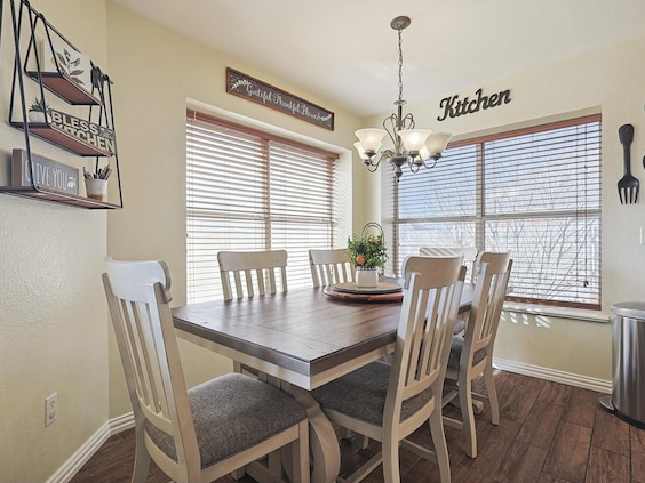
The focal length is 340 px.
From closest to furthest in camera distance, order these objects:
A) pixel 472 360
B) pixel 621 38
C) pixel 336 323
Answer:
pixel 336 323
pixel 472 360
pixel 621 38

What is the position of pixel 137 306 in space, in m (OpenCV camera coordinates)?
(-0.54, 0.19, 1.01)

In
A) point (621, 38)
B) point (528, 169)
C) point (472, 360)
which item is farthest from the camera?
point (528, 169)

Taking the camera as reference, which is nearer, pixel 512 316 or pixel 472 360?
pixel 472 360

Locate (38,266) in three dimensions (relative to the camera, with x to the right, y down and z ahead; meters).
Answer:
(-1.21, 0.11, 1.47)

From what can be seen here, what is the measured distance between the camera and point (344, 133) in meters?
3.75

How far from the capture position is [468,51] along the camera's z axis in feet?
8.41

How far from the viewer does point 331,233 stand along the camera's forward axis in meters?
3.91

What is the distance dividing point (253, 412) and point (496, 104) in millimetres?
3100

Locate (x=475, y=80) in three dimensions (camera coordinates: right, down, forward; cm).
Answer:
(134, -142, 303)

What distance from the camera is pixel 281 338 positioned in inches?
46.6

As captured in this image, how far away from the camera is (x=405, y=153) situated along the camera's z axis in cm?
204

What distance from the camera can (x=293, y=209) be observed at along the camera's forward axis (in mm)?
3431

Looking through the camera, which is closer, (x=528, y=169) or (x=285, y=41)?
(x=285, y=41)

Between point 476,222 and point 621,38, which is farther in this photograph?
point 476,222

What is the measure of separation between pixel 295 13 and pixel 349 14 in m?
0.33

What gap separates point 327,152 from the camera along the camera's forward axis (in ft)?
12.4

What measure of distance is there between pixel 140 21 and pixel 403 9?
163cm

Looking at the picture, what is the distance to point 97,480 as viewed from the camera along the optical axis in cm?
162

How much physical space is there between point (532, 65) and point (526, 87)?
160mm

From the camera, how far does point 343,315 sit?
1.55m

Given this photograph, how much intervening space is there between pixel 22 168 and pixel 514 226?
332cm

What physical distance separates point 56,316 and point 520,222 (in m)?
3.32
